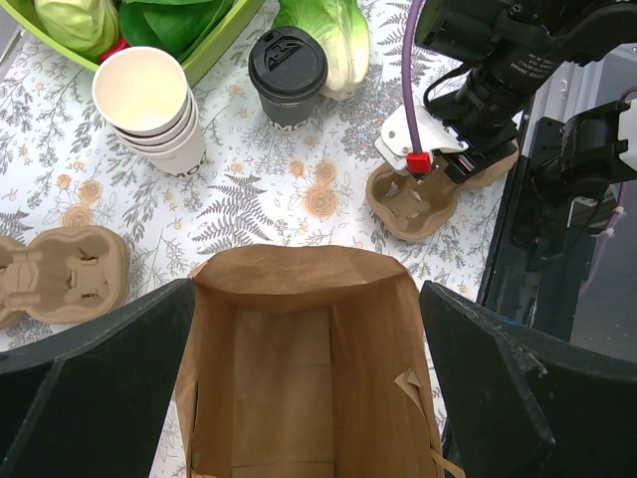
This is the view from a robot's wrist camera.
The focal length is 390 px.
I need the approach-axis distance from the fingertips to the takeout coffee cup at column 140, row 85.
26.9 cm.

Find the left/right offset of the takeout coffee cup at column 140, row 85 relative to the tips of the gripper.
Looks like 16.2 cm to the left.

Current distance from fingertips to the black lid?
That's about 35.5 cm.

